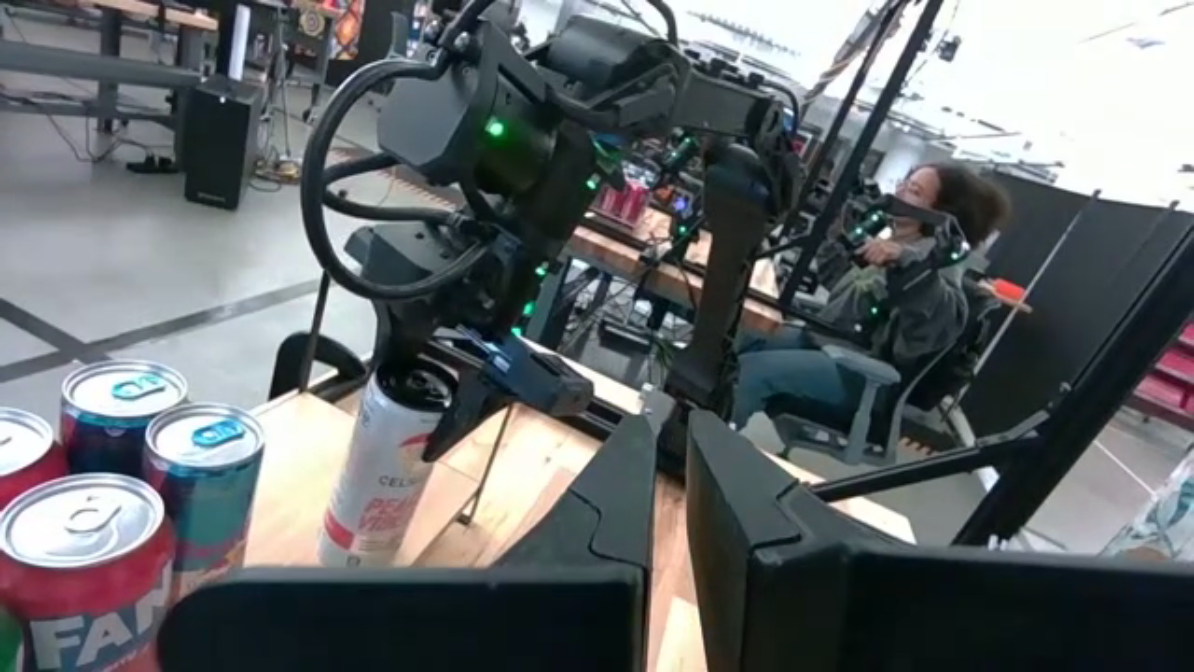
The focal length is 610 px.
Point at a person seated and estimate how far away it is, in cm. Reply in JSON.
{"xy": [786, 366], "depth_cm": 201.0}
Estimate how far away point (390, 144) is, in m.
0.309
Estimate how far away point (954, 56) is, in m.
4.639
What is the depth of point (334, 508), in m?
0.403
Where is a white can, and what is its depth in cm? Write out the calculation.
Pixel: (403, 402)
Endpoints: (350, 455), (426, 479)
Size in pixels = √((426 - 350)² + (479 - 455)²) = 80 px
Actual size ≈ 5.0 cm
Depth = focal length · actual size / size in pixels = 610 · 5.0 / 80 = 38.1 cm
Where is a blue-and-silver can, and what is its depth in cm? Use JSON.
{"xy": [206, 437], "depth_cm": 30.3}
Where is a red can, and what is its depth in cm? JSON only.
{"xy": [30, 450], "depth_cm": 27.1}
